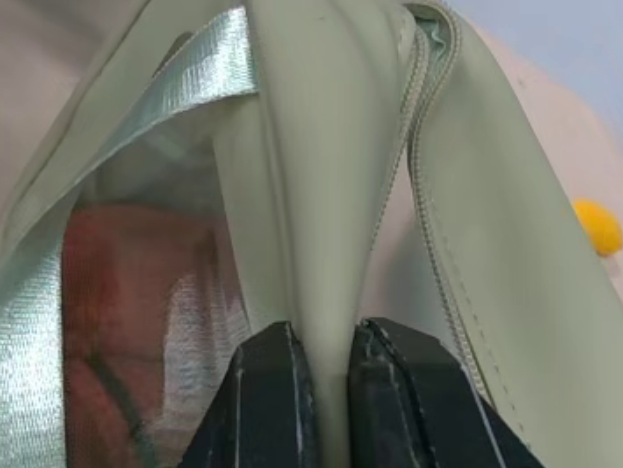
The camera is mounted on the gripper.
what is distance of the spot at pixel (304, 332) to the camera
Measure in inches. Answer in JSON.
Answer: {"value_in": 3.4}
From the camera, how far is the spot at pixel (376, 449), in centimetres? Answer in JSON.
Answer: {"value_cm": 6.7}
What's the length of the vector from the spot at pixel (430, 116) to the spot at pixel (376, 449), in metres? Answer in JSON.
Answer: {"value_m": 0.083}
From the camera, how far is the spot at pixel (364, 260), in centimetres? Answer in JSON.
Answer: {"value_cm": 9.6}
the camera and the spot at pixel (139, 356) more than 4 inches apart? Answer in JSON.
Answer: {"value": true}
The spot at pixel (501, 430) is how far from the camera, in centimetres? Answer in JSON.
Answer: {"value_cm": 6.9}
